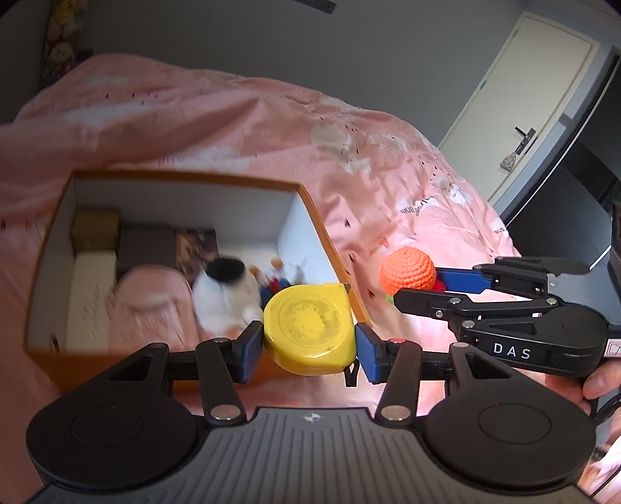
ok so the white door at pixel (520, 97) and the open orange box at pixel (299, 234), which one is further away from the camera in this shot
The white door, I'd say.
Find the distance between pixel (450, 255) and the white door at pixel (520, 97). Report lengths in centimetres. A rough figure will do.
About 221 cm apart.
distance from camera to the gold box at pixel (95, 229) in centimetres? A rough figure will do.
26 cm from the camera.
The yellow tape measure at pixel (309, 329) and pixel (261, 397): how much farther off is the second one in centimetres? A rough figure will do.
My estimate is 14 cm.
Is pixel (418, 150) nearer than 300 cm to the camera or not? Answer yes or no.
Yes.
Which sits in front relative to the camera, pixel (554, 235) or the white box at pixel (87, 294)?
The white box at pixel (87, 294) is nearer the lens.
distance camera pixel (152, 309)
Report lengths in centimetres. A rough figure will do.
23 cm or so.
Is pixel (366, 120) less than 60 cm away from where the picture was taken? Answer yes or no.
No.
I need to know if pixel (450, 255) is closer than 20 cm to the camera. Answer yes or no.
No.
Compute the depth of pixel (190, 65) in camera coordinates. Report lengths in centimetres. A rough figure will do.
Pixel (190, 65) sits about 143 cm away.
